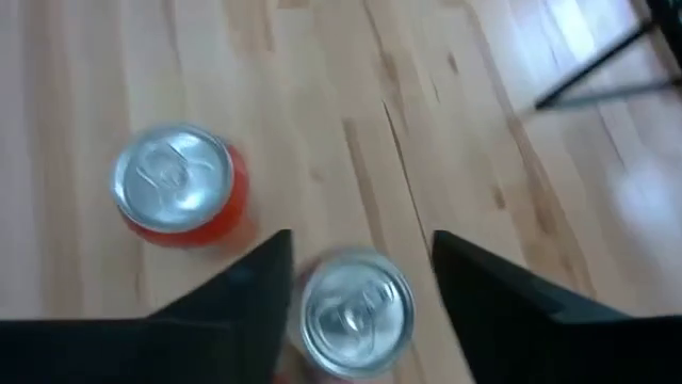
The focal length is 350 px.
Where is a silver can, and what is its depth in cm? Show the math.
Location: (352, 321)
Edges: (310, 358), (396, 268)
Size in the image = √((396 - 310)² + (358 - 268)²) = 124 px
Actual size ≈ 5.7 cm
Depth = focal length × actual size / size in the image = 350 × 5.7 / 124 = 16.1 cm
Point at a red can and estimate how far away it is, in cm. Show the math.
Location: (178, 175)
Edges: (179, 124), (179, 246)
Size in the image = 246 - 124 = 122 px
Actual size ≈ 6.0 cm
Depth = focal length × actual size / size in the image = 350 × 6.0 / 122 = 17.2 cm
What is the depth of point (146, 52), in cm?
30.5
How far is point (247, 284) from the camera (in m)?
0.07
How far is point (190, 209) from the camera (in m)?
0.16
